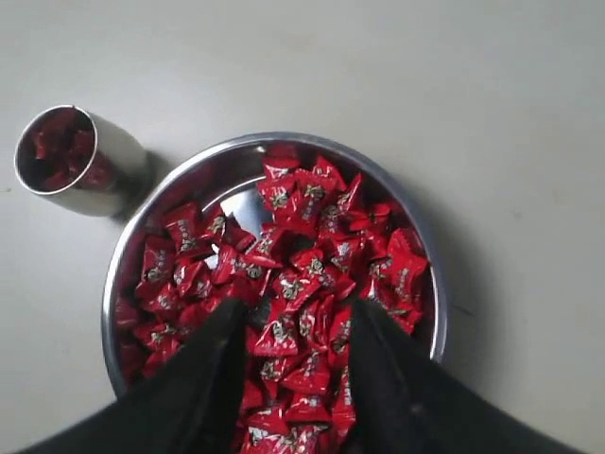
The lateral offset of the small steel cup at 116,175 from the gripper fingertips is 0.130 m left.
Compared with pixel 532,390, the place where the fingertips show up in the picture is higher.
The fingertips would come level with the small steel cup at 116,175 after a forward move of 0.225 m.
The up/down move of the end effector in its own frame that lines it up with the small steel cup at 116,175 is 0.025 m down.
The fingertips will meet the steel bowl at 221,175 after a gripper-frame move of 0.057 m left, 0.029 m down and 0.238 m forward.
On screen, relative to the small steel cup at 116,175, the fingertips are lower.
